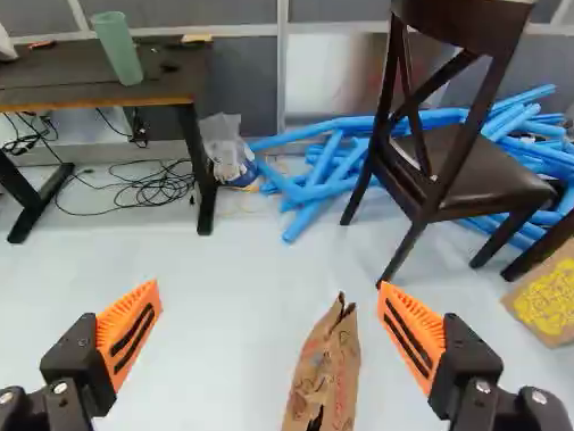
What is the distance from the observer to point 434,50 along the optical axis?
1421 mm

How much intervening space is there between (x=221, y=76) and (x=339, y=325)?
129.6cm

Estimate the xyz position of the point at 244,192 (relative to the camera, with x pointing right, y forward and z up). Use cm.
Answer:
(-22.6, 144.2, 11.6)

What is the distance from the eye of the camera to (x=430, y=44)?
55.01 inches

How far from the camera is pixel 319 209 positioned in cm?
136.7

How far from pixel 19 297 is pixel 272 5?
1.60 meters

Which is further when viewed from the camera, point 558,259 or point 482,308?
point 482,308

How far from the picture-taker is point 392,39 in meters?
0.79

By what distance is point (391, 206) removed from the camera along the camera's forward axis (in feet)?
4.60

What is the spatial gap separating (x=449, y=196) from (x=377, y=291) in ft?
1.45

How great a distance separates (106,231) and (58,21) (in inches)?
37.44

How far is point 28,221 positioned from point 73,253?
33.4 cm

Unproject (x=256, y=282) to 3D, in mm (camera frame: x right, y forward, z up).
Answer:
(-125, 1068, -271)

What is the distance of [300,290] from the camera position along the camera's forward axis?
105.3cm

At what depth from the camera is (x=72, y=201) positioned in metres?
1.36

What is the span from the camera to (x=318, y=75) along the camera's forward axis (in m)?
1.44

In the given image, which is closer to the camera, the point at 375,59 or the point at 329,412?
the point at 329,412

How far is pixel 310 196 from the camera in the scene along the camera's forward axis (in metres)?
1.22

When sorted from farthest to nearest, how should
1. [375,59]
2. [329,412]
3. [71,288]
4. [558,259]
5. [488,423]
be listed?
[375,59]
[71,288]
[558,259]
[329,412]
[488,423]

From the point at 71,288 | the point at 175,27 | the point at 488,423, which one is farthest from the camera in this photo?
the point at 175,27

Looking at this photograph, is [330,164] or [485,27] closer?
[485,27]

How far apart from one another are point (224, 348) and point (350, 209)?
2.488 feet

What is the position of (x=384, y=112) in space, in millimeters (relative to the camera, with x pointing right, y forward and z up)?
(317, 935, 335)
